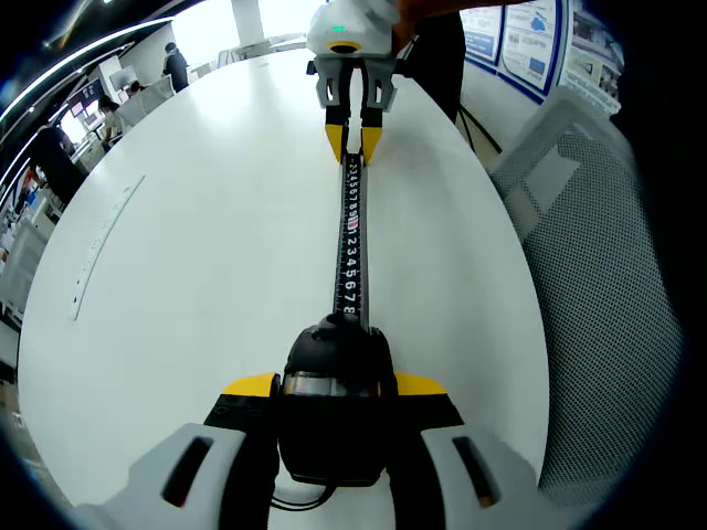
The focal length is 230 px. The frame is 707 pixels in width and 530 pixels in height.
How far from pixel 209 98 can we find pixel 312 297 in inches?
30.88

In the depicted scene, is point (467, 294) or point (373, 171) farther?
point (373, 171)

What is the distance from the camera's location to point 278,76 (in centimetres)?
54.1

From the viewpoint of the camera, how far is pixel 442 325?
0.16 meters

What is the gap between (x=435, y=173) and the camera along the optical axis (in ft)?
0.81

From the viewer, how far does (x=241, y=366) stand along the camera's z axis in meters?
0.15

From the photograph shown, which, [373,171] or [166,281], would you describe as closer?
[166,281]

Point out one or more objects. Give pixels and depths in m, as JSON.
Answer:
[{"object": "blade", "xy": [350, 244], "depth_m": 0.191}, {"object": "black tape measure case", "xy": [335, 403], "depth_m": 0.069}]

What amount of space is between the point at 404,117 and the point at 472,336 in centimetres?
35.7

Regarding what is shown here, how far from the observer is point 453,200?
0.733ft

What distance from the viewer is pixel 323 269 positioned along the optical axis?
0.19 meters

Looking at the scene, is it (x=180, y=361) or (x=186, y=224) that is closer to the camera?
(x=180, y=361)

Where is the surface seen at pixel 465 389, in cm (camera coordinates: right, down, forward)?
(8.8, 8.5, 13.6)

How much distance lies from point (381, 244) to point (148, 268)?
0.25 metres

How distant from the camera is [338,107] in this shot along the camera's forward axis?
206mm

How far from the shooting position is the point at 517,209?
22.8cm

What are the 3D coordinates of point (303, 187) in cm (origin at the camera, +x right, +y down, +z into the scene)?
(-4.4, -9.0, 23.5)

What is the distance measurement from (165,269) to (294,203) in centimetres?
15.5
